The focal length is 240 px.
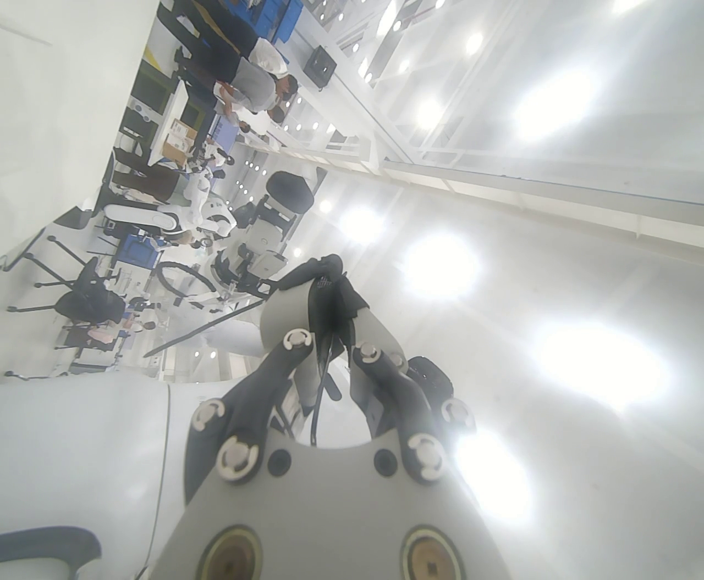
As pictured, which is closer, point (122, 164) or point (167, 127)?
point (167, 127)

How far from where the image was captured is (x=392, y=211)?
5.213 metres

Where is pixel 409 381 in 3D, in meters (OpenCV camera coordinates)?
(0.023, 0.031, 0.081)

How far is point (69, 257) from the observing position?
2748 mm

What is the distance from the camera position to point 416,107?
463.9 centimetres

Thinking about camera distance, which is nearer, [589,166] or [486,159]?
[589,166]

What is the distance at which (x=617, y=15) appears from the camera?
3.213 metres

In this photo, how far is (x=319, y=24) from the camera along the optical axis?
3609 millimetres

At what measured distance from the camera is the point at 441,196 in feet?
15.198

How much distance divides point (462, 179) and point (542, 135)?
1.203m

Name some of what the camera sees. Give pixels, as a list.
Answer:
- thin black zip tie (317, 410)

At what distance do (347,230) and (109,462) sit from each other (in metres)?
5.785

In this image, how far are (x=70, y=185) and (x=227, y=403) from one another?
23.15 inches

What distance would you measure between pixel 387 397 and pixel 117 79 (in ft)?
2.294

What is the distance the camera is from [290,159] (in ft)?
22.188

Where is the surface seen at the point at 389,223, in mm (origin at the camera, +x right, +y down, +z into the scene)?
(1082, -1381, 5256)

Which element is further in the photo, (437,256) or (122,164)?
(437,256)

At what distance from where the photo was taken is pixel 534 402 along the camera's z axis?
12.118 ft
